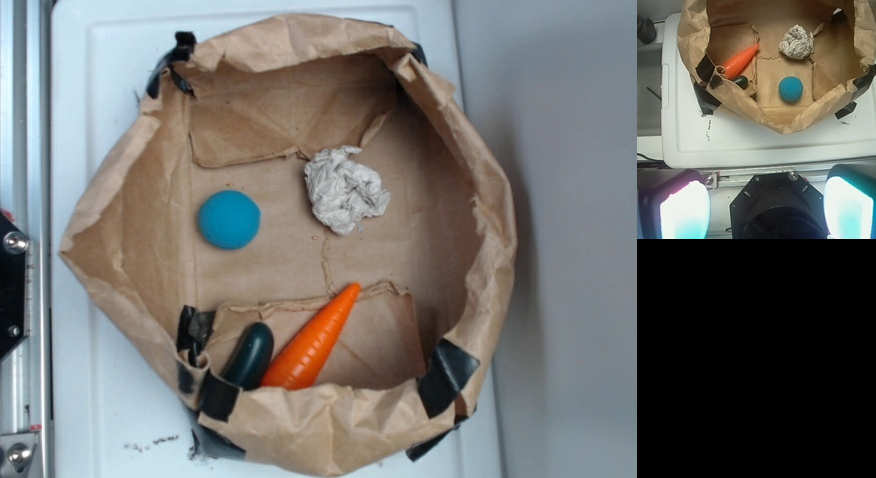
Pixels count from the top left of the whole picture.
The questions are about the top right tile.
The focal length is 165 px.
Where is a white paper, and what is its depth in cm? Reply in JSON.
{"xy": [797, 43], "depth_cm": 26.0}
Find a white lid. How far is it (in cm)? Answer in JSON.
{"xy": [772, 142], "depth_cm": 28.2}
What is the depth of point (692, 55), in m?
0.175
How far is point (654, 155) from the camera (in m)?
0.299
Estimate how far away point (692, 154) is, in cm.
28.4
